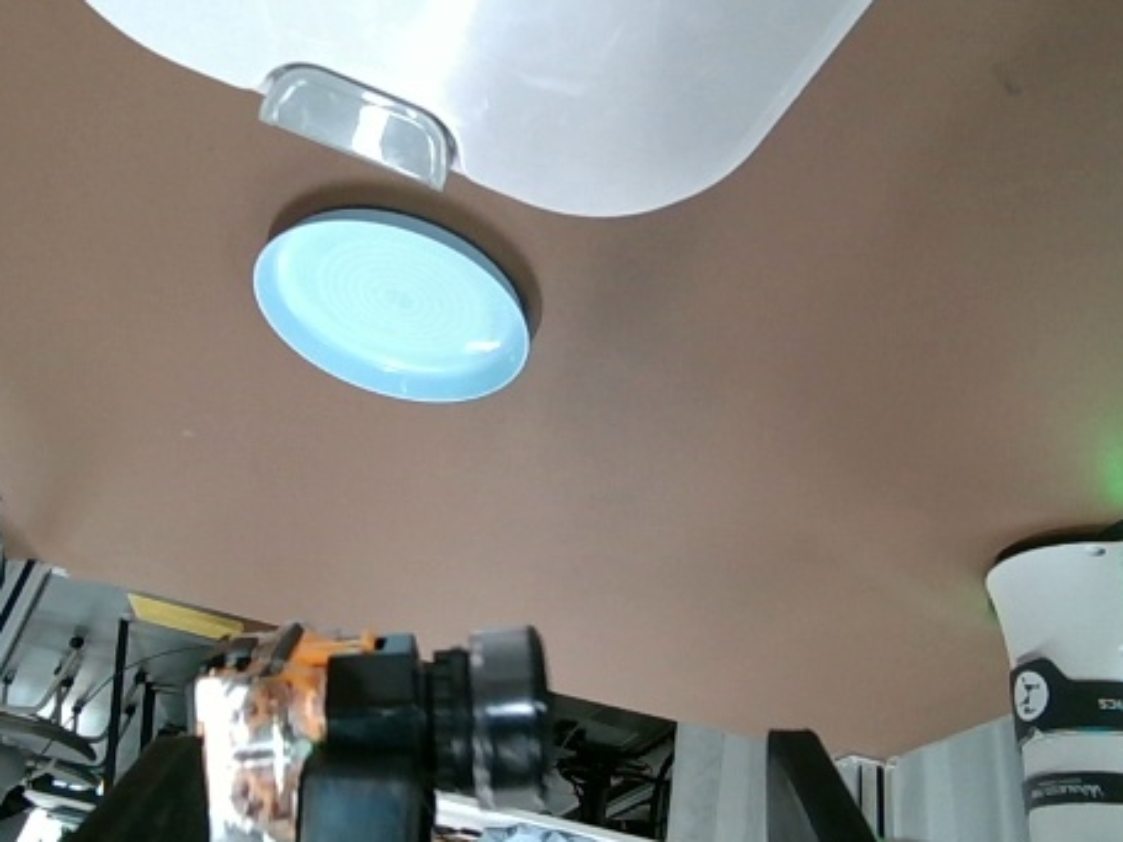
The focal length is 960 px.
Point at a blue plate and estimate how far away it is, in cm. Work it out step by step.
Position in the image: (378, 296)
Opposite edges: (261, 256), (525, 352)
Span in the image = sqrt((525 - 261)^2 + (352 - 256)^2) = 281 px
Real span ≈ 18.6 cm
Depth = focal length * real span / span in the image = 960 * 18.6 / 281 = 63.5 cm
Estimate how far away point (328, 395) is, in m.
0.775
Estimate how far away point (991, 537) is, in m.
0.777
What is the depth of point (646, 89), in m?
0.290
